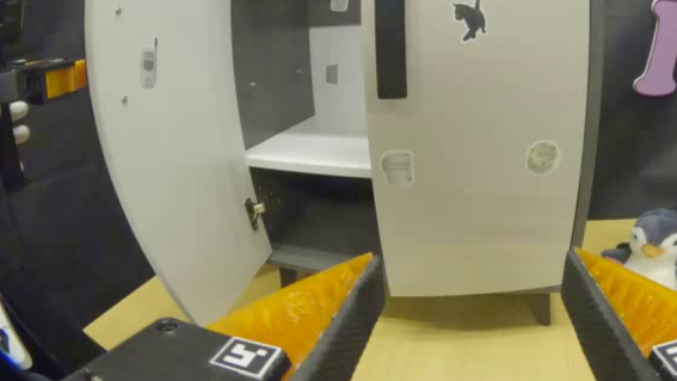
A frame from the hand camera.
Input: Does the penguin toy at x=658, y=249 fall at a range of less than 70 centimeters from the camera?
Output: Yes.
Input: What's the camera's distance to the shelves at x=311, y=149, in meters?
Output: Maybe 0.612 meters.
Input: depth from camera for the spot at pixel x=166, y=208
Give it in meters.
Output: I'd estimate 0.444 meters.
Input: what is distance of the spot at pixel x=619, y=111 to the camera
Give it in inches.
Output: The depth is 30.4 inches.
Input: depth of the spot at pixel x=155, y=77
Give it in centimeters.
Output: Maybe 39.6 centimeters.
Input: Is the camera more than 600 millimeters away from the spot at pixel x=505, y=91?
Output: No.
